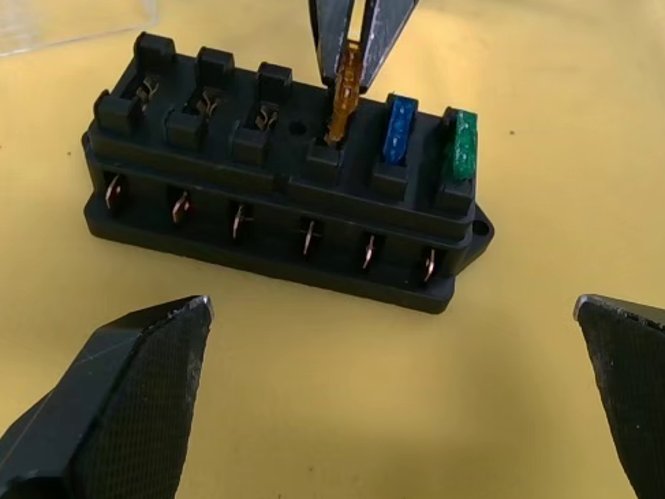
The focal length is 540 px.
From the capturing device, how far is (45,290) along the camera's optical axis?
13.1cm

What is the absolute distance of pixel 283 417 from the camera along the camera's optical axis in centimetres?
11.8

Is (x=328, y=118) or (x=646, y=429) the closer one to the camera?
(x=646, y=429)

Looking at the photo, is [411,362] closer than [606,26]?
Yes

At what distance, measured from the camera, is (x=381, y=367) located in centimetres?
12.9

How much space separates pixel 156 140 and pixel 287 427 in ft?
0.233

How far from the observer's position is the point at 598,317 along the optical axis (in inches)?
3.65

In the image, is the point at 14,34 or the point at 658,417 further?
the point at 14,34

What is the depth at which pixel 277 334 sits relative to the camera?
0.430 ft

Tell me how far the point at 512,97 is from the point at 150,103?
0.123 meters

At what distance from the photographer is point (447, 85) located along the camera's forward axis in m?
0.189

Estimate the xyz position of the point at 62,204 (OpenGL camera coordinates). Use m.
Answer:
(-0.072, 0.012, -0.146)

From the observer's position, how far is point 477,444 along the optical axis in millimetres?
117

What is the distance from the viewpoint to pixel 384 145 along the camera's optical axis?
0.409 ft

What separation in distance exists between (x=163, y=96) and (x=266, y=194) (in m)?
0.036

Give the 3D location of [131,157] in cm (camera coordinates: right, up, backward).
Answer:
(-4.6, 2.1, -12.7)

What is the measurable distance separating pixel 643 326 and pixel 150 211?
111 millimetres

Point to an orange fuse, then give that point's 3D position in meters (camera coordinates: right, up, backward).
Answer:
[344,104], at (0.003, 0.031, -0.119)

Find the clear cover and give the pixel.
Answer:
(32, 6)
